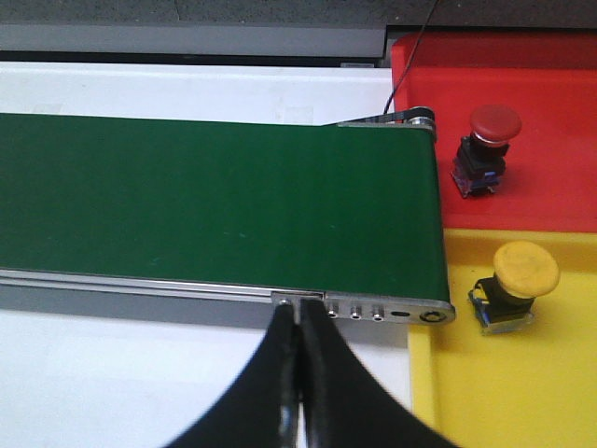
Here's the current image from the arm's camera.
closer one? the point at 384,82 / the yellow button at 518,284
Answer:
yellow button at 518,284
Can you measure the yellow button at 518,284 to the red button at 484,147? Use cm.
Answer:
13
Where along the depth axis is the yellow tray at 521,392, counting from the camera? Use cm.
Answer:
31
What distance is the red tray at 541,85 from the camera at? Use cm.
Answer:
49
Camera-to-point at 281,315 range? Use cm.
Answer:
10
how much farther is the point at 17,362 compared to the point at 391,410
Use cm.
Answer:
28
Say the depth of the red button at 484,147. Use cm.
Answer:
37
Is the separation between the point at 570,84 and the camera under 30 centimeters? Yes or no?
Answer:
No
